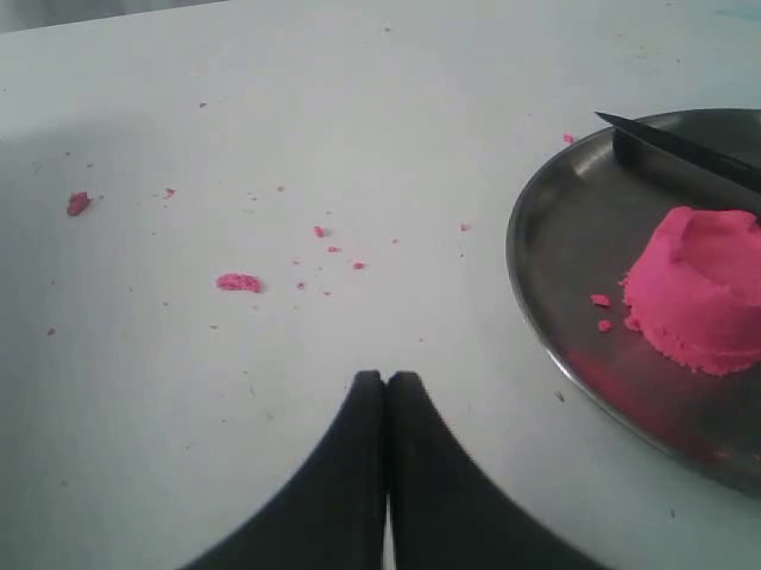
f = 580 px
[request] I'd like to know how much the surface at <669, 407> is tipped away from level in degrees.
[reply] 2°.
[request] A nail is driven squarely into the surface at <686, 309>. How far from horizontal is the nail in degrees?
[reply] 11°.
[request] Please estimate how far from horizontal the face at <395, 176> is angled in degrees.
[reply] 0°.
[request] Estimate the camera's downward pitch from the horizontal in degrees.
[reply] 47°.
